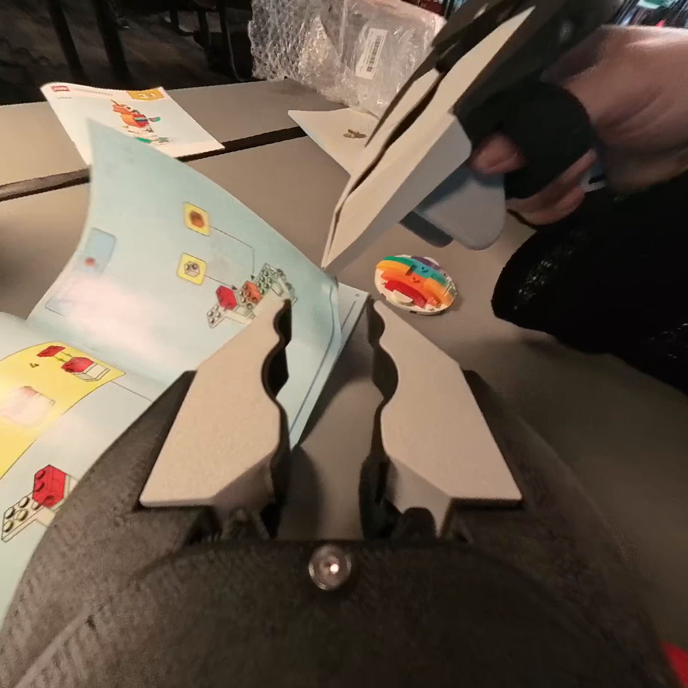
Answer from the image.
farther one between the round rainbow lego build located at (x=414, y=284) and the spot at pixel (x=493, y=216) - the round rainbow lego build located at (x=414, y=284)
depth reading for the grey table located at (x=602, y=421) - 21.9 centimetres
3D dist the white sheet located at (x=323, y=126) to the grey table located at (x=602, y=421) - 42.7 centimetres
